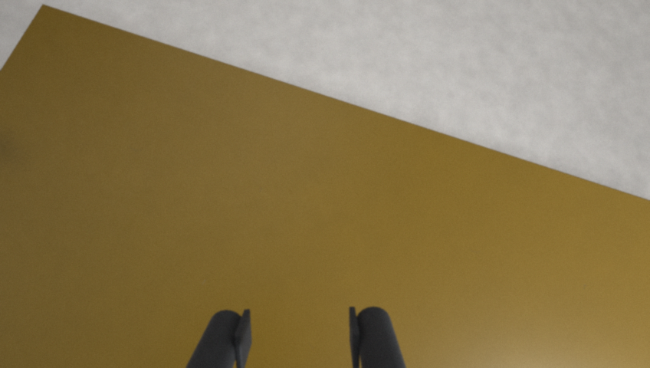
Distance from camera: which is greater, the spot at column 435, row 53 or the spot at column 137, row 283?
I'd go with the spot at column 435, row 53.

quick check: the spot at column 490, row 281 or the spot at column 491, row 44 closer to cam?
The spot at column 490, row 281 is closest.

Find the distance between the spot at column 137, row 132 and the camera. [inches]
Approximately 11.9 in.

Depth estimate for the spot at column 15, row 156, please. [inches]
Estimated at 11.1 in.

